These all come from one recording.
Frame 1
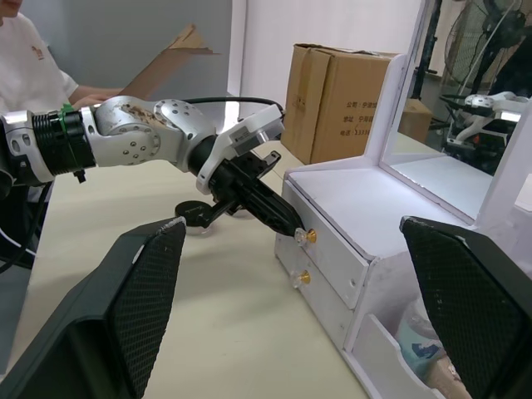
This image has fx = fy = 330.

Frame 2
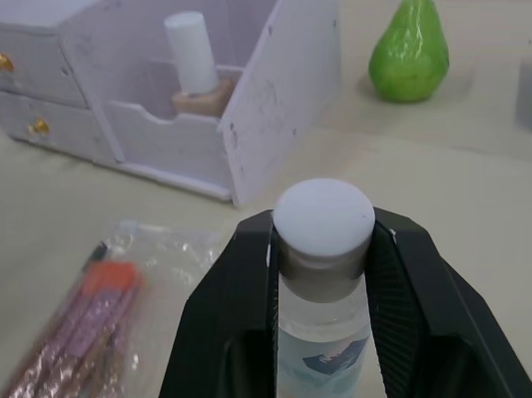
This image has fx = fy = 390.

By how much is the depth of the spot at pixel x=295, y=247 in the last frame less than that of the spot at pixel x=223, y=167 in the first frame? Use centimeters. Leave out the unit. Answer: 23.7
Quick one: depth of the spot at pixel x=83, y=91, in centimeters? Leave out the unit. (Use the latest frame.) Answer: 27.7
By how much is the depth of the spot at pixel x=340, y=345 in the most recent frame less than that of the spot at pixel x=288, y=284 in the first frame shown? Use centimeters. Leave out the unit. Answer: 26.8
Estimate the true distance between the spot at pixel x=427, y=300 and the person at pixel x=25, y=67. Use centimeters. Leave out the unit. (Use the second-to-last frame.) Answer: 108.3
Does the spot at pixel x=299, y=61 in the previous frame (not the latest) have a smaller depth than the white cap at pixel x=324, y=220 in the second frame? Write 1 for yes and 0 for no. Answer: 0
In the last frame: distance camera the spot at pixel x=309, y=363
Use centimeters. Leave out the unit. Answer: 10.7
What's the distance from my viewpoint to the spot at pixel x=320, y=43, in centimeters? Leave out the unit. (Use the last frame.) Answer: 31.4
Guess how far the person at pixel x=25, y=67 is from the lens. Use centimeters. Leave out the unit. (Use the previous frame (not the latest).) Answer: 84.8
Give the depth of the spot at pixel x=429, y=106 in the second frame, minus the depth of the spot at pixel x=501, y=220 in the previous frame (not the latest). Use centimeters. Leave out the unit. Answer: 6.4
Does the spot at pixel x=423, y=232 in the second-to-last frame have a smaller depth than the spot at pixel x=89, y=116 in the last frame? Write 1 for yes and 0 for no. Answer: 1
